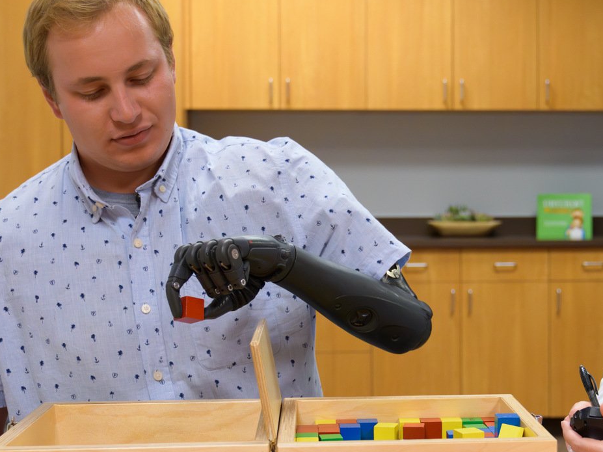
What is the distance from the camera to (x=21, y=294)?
1.52m

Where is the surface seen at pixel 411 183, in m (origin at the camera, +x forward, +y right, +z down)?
(5.27, 0.62, -0.24)

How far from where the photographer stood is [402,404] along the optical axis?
1239 mm

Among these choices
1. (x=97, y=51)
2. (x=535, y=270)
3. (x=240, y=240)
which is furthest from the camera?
(x=535, y=270)

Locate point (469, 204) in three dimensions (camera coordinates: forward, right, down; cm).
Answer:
(525, 95, -12)

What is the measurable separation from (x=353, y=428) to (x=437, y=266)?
11.6 ft

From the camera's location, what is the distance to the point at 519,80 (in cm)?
485

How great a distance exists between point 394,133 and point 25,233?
3874mm

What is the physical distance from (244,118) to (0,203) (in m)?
3.67

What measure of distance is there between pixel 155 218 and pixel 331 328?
3202 mm

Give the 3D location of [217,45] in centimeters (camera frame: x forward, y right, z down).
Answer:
(489, -42, -92)

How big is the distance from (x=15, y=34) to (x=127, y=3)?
10.8ft

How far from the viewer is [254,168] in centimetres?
158

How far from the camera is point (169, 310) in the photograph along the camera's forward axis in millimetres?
1494

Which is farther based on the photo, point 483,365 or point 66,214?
point 483,365

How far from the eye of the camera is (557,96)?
4.85 meters

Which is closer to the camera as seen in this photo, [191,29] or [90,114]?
[90,114]

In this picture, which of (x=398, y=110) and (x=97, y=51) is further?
(x=398, y=110)

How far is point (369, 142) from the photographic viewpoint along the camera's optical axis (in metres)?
5.28

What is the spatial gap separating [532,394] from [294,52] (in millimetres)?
2140

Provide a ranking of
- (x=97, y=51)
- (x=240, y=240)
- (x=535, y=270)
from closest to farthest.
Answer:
(x=240, y=240) < (x=97, y=51) < (x=535, y=270)

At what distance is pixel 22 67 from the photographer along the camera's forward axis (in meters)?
4.47

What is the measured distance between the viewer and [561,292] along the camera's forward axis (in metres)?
4.60
